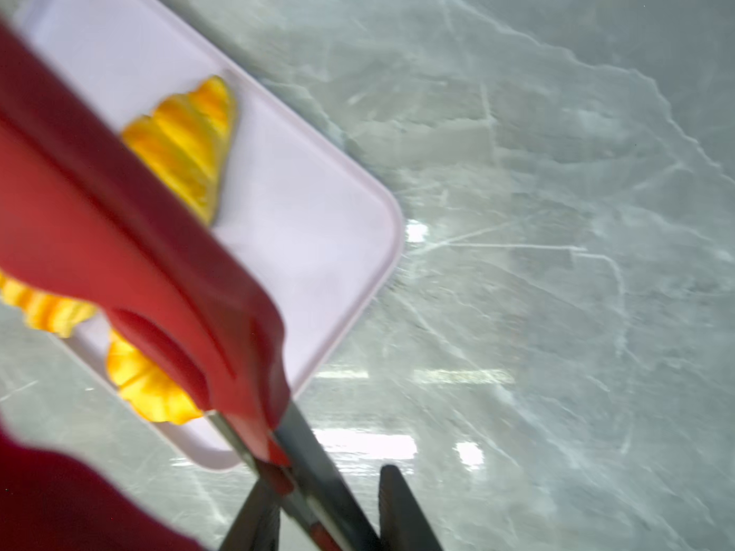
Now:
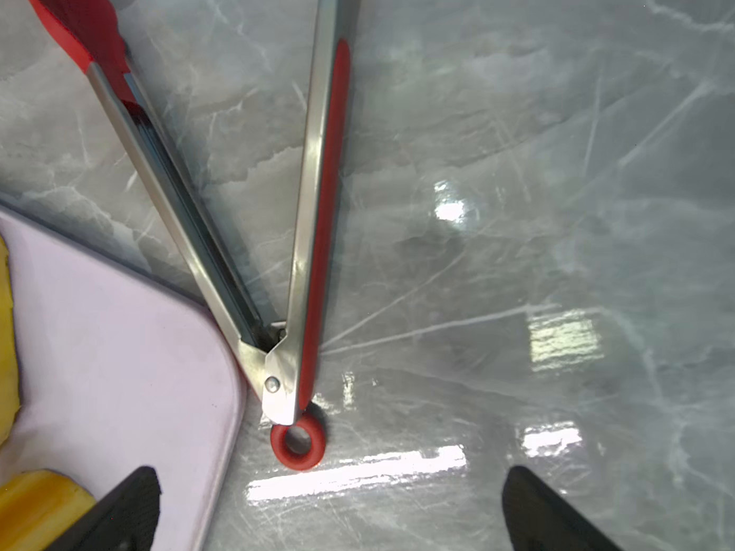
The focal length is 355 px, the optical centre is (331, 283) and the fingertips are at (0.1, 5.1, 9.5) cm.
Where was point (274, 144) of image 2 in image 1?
[459, 113]
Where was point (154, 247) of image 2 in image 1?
[355, 147]
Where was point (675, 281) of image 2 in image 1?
[643, 252]
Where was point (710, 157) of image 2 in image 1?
[674, 198]
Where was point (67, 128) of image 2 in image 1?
[314, 48]
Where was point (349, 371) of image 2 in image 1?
[462, 259]
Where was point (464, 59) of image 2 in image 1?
[578, 108]
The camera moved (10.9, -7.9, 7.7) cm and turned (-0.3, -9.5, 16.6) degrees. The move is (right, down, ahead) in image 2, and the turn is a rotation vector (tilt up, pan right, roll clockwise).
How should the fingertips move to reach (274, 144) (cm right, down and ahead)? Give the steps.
Same point in image 1: (459, 113)
Lens distortion: small
Without the rotation = (459, 113) rotated by (0.3, 9.5, -16.6) degrees = (470, 59)
Disparity in x = 470 - 274 = 196 px
Pixels from centre = 470 - 331 = 139 px
Depth = (focal length * move right - pixels from centre * move ahead) / disparity = (355 * 10.9 - 139 * 7.7) / 196 = (3869.5 - 1070.3) / 196 = 2799.2 / 196 = 14.3 cm
Right of the camera ≈ -2.3 cm
Down from the camera ≈ -5.2 cm
From the fingertips = (right, down, depth) - fingertips = (-2.3, -5.2, 14.3) - (0.1, 5.1, 9.5) = (-2.4, -10.3, 4.8) cm
Between the fingers? no
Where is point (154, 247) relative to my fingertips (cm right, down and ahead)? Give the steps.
Same point in image 1: (355, 147)
Lens distortion: small
Without the rotation = (355, 147) rotated by (0.3, 9.5, -16.6) degrees = (373, 133)
Disparity in x = 373 - 154 = 219 px
Pixels from centre = 373 - 331 = 42 px
Depth = (focal length * move right - pixels from centre * move ahead) / disparity = (355 * 10.9 - 42 * 7.7) / 219 = (3869.5 - 323.4) / 219 = 3546.1 / 219 = 16.2 cm
Right of the camera = (x - centre x) * depth / focal length = (154 - 331) * 16.2 / 355 = -8.1 cm
Down from the camera = (y - centre y) * depth / focal length = (247 - 283) * 16.2 / 355 = -1.6 cm
From the fingertips = (right, down, depth) - fingertips = (-8.1, -1.6, 16.2) - (0.1, 5.1, 9.5) = (-8.2, -6.7, 6.7) cm
Between the fingers? no
